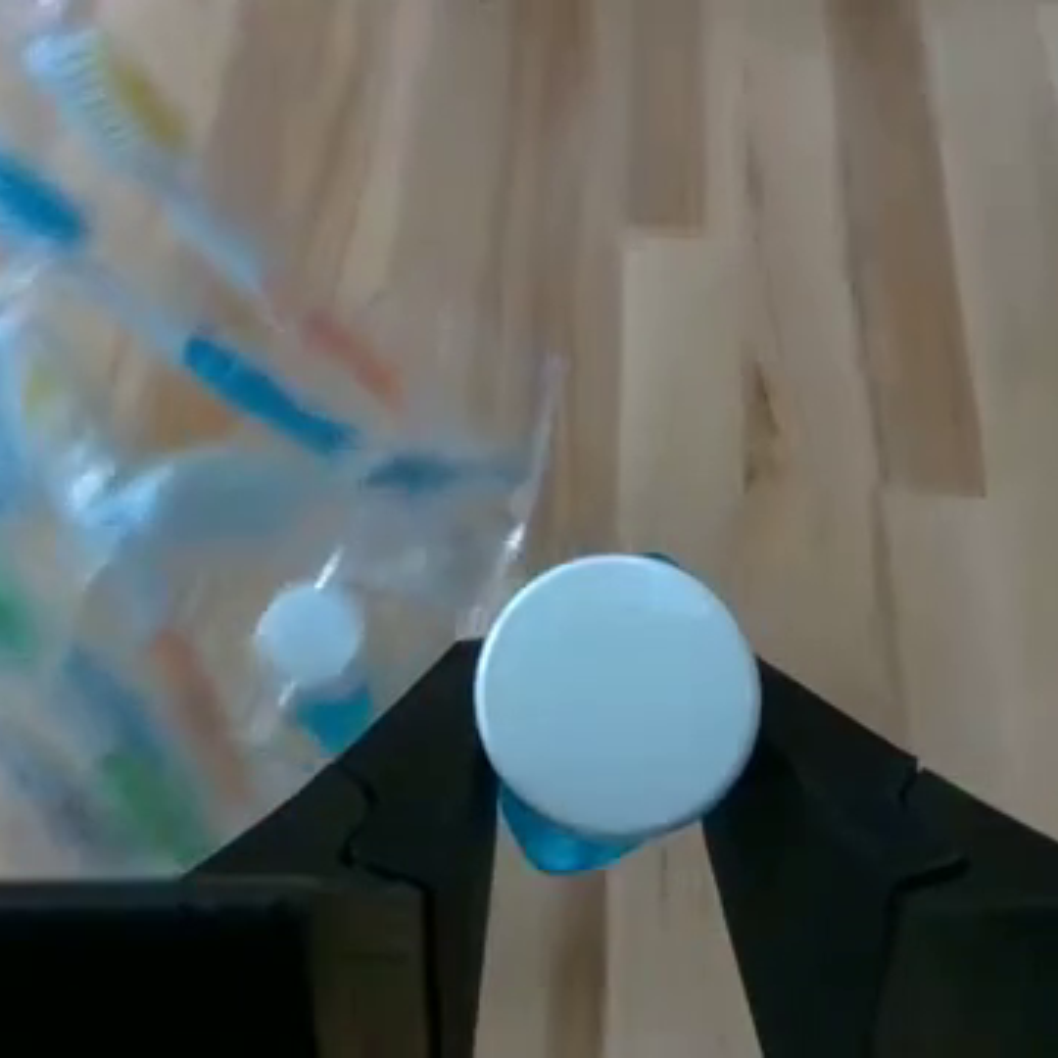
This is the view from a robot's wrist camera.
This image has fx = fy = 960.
<question>Set the gripper width for the white cap: how wide is it?</question>
<answer>Approximately 23mm.</answer>
<question>What's the camera depth reading for the white cap?</question>
<answer>Approximately 75mm.</answer>
